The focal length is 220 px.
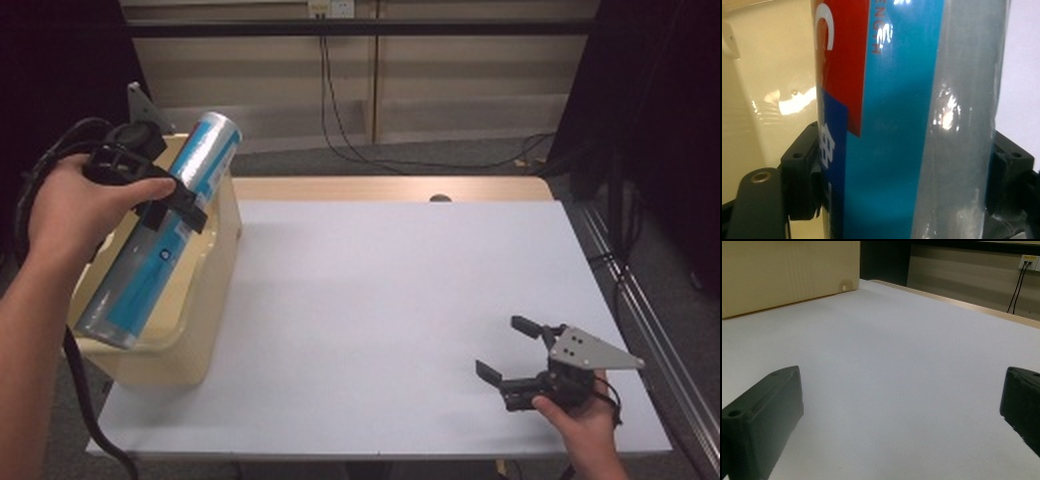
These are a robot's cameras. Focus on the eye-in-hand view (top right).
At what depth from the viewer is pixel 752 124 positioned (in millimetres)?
310

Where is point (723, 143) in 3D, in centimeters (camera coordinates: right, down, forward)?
(-18.1, 2.7, 24.0)

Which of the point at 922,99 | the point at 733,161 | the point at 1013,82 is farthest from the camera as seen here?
the point at 1013,82

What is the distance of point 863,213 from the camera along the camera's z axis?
2.45 inches

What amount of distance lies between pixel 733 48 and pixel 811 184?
32.6 centimetres

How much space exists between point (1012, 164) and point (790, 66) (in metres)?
0.328

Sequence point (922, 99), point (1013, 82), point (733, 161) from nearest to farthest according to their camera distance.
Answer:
point (922, 99)
point (733, 161)
point (1013, 82)

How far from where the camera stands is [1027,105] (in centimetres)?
39.6

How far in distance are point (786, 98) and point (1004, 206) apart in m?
0.319

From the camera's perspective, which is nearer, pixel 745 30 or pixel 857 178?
pixel 857 178

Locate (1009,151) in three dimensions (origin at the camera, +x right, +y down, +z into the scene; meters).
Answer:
(0.043, 0.011, 0.073)

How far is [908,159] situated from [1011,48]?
0.422 meters

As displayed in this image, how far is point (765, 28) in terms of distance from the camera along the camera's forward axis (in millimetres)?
317

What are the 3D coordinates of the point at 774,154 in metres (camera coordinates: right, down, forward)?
(-0.163, 0.052, 0.323)

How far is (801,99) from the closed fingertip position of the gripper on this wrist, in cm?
25.4

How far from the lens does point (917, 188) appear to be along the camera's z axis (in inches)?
2.41

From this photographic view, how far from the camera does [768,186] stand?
0.061 m

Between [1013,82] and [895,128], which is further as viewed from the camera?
[1013,82]

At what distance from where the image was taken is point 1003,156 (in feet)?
0.236

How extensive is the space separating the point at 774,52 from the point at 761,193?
0.317 meters

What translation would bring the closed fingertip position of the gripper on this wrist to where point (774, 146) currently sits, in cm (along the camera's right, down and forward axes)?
(-16.9, 3.4, 20.9)

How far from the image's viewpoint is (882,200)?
0.061 meters

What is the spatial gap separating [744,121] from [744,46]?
11.5 centimetres

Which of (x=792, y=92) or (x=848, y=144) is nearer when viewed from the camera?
(x=848, y=144)

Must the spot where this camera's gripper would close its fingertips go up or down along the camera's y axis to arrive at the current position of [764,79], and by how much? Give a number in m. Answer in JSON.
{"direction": "up", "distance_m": 0.067}

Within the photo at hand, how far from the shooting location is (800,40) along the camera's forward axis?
326mm

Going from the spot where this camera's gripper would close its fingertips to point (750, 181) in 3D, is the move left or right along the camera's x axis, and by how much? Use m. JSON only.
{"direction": "left", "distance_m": 0.045}
